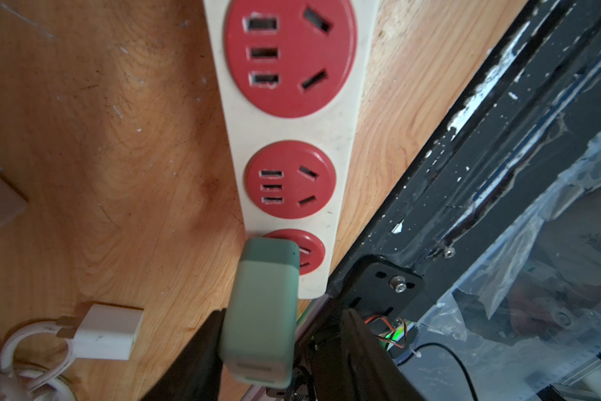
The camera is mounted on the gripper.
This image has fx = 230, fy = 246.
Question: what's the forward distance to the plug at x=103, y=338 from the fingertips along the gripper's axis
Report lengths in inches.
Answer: 1.3 in

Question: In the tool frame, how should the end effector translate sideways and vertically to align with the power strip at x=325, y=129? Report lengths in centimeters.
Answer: right: 1.4 cm and up: 7.2 cm

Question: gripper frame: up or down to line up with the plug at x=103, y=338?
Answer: down

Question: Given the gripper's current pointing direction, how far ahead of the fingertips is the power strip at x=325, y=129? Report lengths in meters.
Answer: 0.011 m

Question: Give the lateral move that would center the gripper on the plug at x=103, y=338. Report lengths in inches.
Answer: left: 4.7 in

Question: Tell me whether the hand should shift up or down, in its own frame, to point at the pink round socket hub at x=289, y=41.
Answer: up

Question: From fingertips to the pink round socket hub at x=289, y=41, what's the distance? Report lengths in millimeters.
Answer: 94 mm

